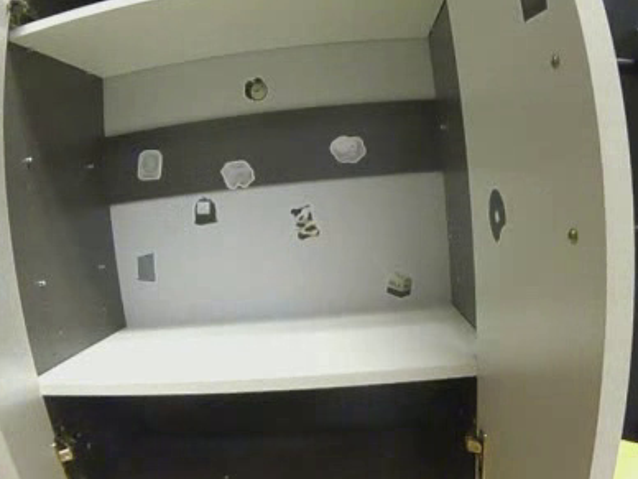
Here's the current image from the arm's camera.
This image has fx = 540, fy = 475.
Input: What's the camera's distance to the point at [20, 369] in centimeters?
Output: 45.6
Input: Estimate the distance from the camera to the point at [272, 334]. (in centimeters)
Output: 64.8
Input: Which one's nearer, the point at [332, 349] or the point at [168, 343]?
Output: point at [332, 349]
Input: How far from the camera would you say the point at [522, 18] is in centimeters?
Output: 27.0
Input: Find the real distance, not the image one, between the point at [229, 232] and the point at [20, 369]. (in centimeters)
Output: 37.2
